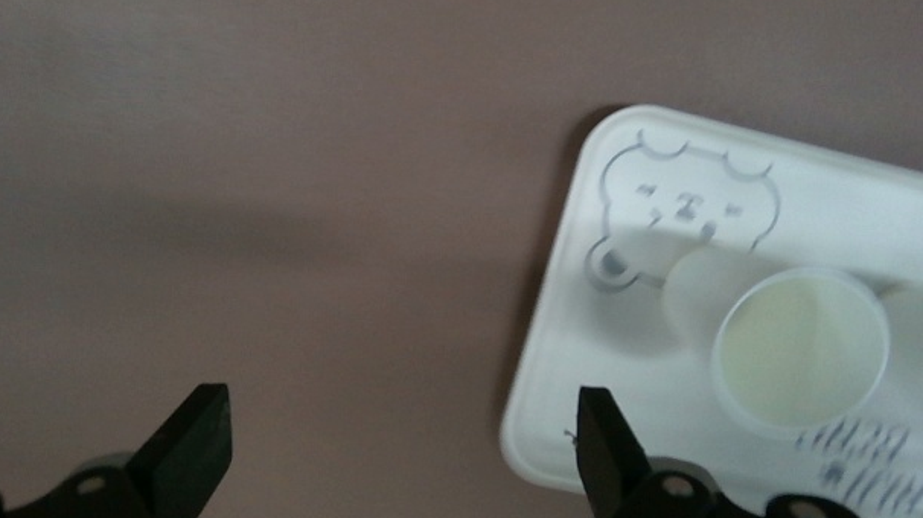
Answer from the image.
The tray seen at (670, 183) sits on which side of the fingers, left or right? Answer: right
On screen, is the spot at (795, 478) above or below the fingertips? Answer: below
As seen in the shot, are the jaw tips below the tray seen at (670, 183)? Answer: yes
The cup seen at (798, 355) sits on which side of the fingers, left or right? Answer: right
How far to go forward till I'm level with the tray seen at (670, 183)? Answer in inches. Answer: ~6.5 in
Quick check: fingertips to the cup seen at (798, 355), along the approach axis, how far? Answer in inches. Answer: ~3.7 in
